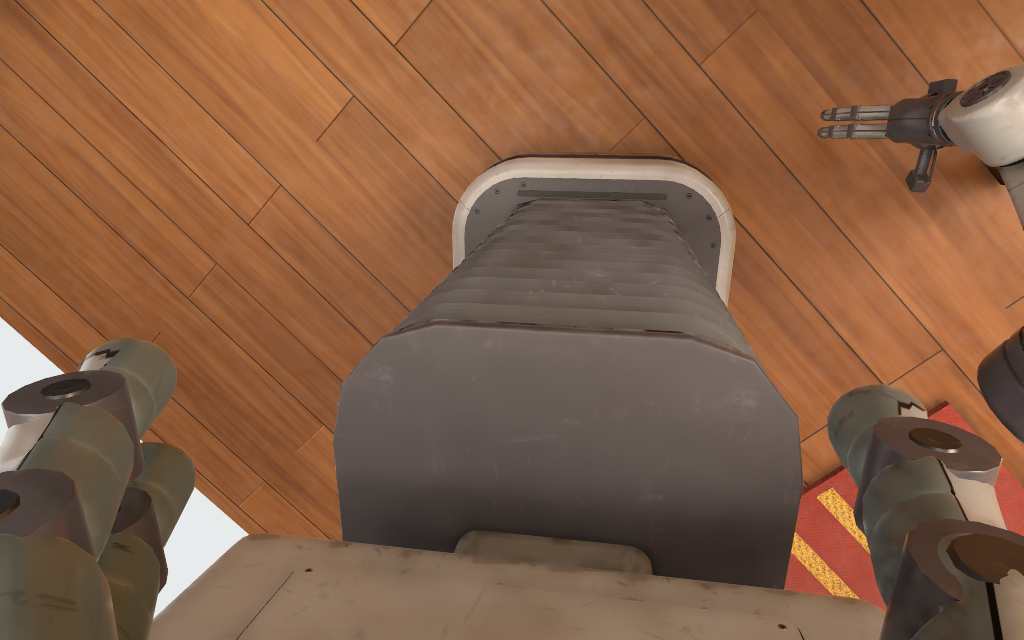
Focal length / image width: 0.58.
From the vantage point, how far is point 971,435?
10.5cm

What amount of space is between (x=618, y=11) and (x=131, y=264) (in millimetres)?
1238

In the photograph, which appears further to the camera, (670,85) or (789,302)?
(789,302)

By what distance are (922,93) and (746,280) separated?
44.3cm

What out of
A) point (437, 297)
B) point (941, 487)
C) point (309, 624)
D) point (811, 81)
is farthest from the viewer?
point (811, 81)

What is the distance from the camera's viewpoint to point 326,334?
1443 millimetres

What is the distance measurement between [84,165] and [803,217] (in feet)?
5.15

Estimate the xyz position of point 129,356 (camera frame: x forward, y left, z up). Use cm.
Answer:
(11.1, 7.0, -0.7)

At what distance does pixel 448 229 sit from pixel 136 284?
79.8 cm

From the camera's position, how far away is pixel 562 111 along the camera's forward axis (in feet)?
3.94

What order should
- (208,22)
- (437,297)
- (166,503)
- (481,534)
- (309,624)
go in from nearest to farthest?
(166,503), (309,624), (481,534), (437,297), (208,22)

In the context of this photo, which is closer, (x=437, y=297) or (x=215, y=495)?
(x=437, y=297)

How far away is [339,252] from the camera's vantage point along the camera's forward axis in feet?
4.49

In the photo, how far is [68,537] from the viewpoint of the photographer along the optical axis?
0.07 metres

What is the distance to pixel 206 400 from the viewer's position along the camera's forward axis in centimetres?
155.9

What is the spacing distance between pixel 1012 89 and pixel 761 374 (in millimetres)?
459

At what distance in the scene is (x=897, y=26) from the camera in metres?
1.07

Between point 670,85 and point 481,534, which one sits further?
point 670,85

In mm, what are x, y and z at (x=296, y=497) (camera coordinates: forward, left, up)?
(1617, 572, -471)

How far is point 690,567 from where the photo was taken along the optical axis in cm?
42.3

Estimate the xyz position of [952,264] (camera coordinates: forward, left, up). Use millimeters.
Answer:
(1182, -854, 108)

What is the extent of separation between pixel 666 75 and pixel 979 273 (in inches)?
28.26

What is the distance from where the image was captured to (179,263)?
1441 millimetres
